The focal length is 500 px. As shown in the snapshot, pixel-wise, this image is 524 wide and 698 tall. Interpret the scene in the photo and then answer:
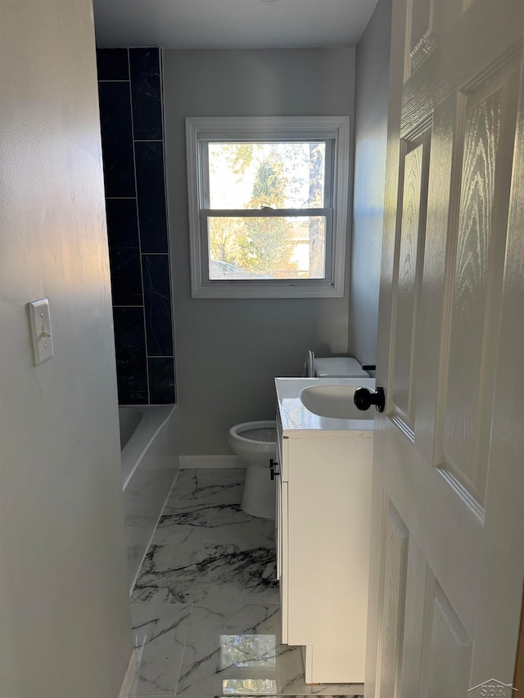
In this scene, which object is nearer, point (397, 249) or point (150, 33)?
point (397, 249)

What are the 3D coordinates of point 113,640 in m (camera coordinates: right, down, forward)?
(-0.43, 0.84, 1.44)

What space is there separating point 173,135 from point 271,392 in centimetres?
166

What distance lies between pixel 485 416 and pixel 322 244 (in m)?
2.51

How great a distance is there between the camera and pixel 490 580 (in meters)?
0.61

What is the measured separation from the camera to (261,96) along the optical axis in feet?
9.40

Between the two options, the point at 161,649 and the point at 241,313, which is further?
the point at 241,313

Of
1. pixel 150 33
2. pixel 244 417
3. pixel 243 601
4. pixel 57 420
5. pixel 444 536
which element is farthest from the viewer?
pixel 244 417

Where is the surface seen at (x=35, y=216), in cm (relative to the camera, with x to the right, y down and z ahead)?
(-43, -25, 94)

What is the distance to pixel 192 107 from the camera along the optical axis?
2.88 meters

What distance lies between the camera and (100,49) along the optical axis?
279 cm

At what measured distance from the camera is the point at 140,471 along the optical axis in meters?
2.35

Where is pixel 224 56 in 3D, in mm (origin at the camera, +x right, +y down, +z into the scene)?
(-210, -1650, 2818)

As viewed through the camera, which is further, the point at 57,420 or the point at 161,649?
the point at 161,649

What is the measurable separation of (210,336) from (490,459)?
262 cm

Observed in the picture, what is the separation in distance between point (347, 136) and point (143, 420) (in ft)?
6.69

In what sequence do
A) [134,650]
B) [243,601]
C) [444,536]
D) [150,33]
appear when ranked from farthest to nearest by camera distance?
[150,33], [243,601], [134,650], [444,536]

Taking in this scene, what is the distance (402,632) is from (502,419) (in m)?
0.70

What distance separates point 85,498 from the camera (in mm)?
1206

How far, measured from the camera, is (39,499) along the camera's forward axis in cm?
96

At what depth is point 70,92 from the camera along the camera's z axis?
1119mm

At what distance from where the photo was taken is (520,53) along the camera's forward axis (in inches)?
22.5

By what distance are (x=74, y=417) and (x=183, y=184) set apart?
216 centimetres
